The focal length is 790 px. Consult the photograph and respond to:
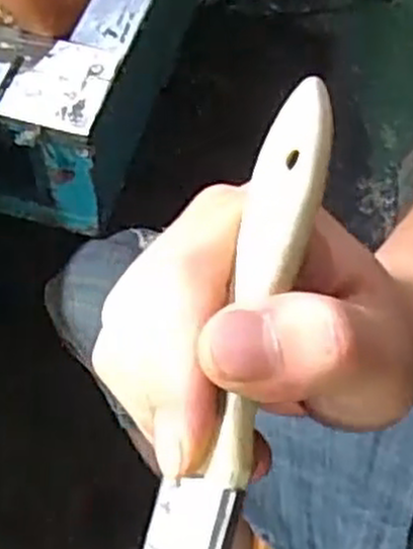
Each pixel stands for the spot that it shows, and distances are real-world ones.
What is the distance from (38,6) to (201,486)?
0.451 metres

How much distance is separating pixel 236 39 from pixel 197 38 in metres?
0.114

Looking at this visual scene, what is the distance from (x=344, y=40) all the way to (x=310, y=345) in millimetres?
1642

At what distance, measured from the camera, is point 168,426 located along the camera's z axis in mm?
202

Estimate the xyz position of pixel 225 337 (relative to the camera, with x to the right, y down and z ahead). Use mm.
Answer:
(4, 15, 192)

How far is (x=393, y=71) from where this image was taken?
1802 mm

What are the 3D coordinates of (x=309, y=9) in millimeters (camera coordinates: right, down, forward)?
(222, -571, 1652)

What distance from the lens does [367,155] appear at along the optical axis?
150.3 cm

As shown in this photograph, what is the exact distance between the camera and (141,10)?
0.607m

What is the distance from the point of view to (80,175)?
23.52 inches

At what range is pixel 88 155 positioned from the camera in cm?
56.9

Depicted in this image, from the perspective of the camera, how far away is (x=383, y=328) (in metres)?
0.222

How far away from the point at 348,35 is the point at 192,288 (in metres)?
1.637

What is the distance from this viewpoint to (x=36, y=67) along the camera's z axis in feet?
1.854

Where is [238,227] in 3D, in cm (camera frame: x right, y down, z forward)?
(0.9, -1.3, 21.5)

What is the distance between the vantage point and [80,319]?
66.5 centimetres
